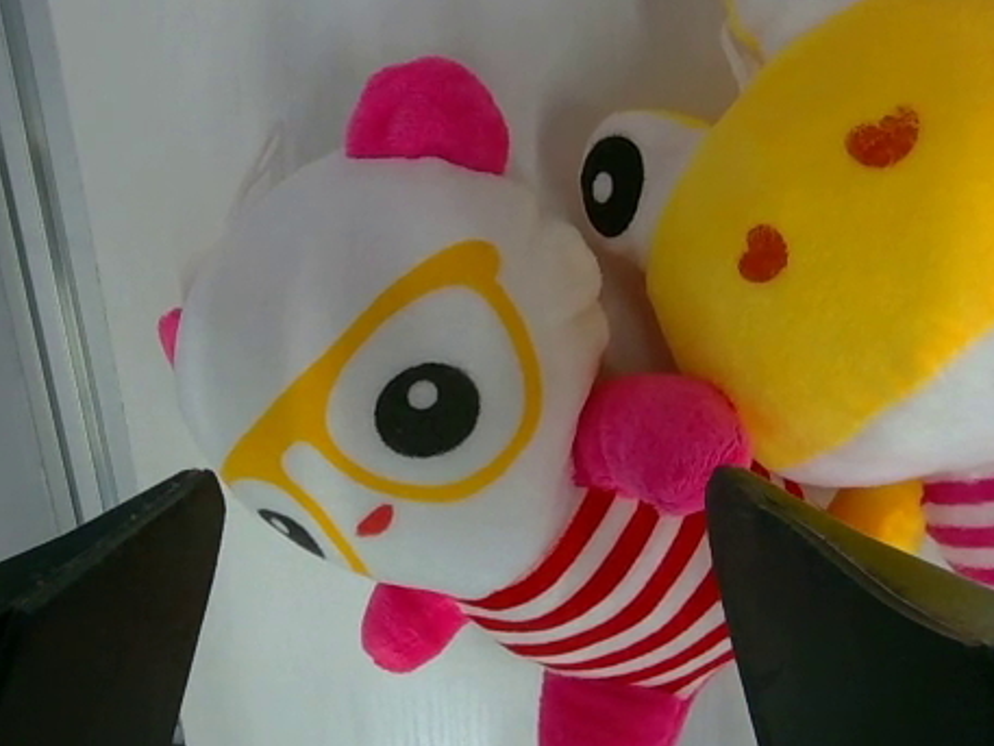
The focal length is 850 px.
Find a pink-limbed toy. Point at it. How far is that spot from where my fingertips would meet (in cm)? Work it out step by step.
Where the fingertips would meet: at (460, 491), depth: about 14.9 cm
Pink-limbed toy: at (401, 381), depth: about 17.3 cm
Ahead = object depth - fingertip depth = 17.3 - 14.9 = 2.4 cm
Right of the fingertips: about -1.2 cm
Down from the fingertips: about -1.9 cm
Straight-line distance = sqrt(ahead^2 + right^2 + down^2) = sqrt(2.4^2 + (-1.2)^2 + (-1.9)^2) = 3.3 cm
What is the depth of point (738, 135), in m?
0.172
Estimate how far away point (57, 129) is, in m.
0.286
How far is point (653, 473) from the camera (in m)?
0.174
